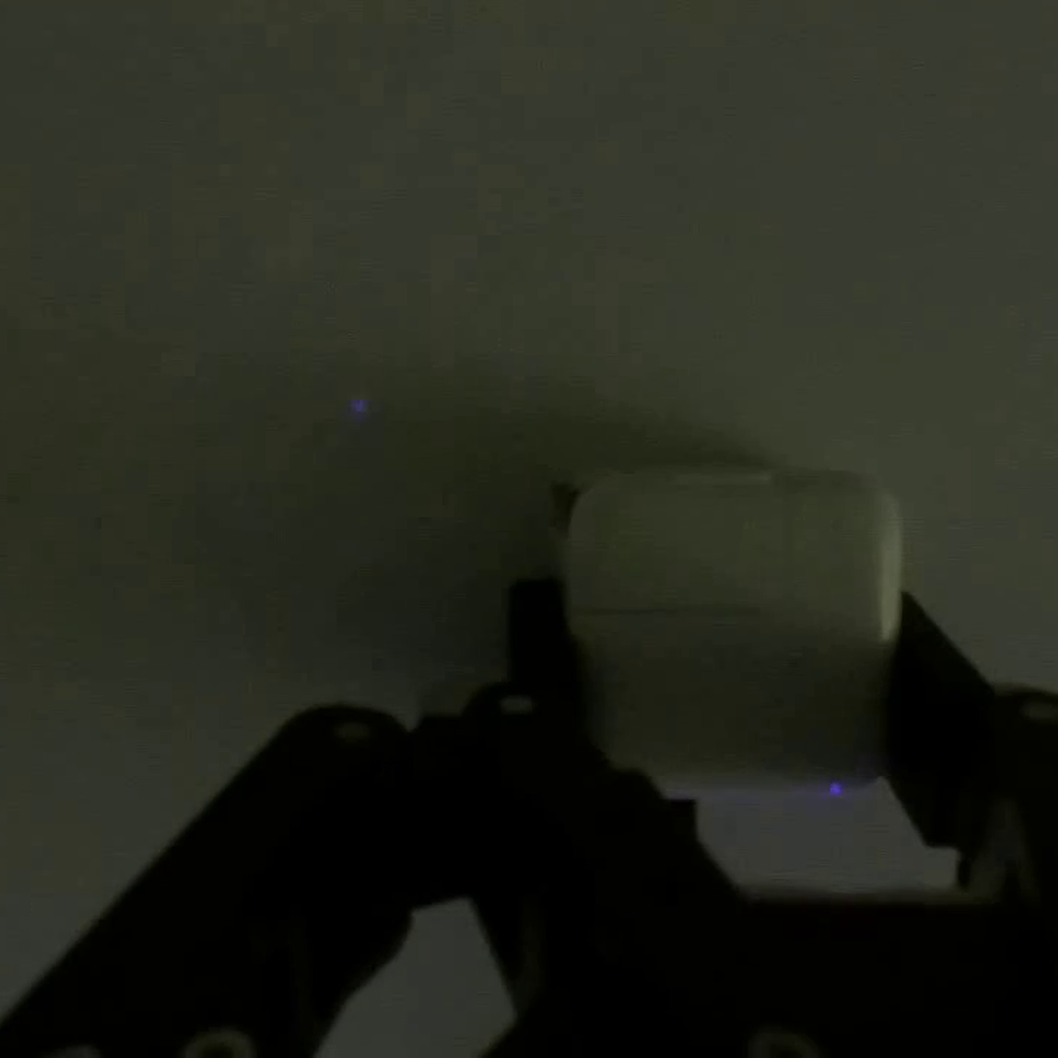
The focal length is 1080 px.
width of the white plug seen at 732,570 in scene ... 4 centimeters
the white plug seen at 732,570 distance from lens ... 15 centimeters
